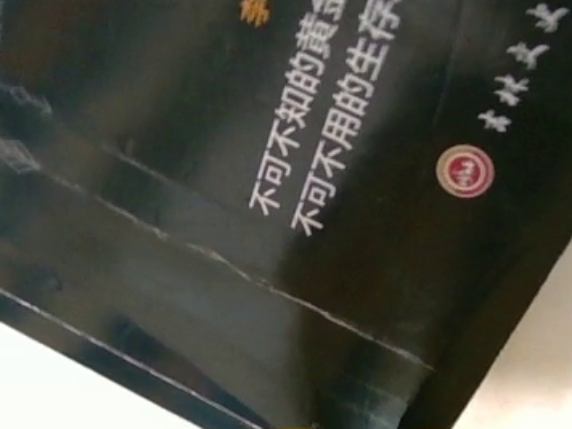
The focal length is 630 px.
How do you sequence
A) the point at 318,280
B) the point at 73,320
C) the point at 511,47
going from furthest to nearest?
the point at 73,320
the point at 318,280
the point at 511,47

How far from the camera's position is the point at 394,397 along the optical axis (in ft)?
0.30

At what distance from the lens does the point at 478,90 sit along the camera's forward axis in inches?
2.75

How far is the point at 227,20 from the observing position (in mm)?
77

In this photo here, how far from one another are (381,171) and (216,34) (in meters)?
0.03

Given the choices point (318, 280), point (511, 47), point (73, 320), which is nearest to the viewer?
point (511, 47)

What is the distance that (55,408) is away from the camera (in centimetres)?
13.6

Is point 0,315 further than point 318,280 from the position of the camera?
Yes

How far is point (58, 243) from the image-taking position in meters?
0.10

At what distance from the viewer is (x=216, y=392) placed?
0.341ft

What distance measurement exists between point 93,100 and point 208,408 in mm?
53

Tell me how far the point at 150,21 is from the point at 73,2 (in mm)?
11

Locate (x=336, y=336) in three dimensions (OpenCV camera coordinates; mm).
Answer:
(7, 18, 90)

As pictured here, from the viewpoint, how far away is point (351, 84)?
7.4 cm

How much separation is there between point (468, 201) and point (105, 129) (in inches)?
1.97

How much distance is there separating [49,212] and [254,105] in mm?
41

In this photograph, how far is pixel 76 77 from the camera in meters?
0.09

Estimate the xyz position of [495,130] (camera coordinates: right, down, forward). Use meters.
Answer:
(0.024, -0.010, 0.071)

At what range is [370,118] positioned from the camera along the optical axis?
0.07 m

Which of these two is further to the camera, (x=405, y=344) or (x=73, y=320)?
(x=73, y=320)

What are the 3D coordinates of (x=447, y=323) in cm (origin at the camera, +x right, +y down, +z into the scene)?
(2.2, 1.5, 8.3)

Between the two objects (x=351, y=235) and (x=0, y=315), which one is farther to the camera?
(x=0, y=315)

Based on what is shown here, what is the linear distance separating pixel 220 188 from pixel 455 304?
3.5 cm
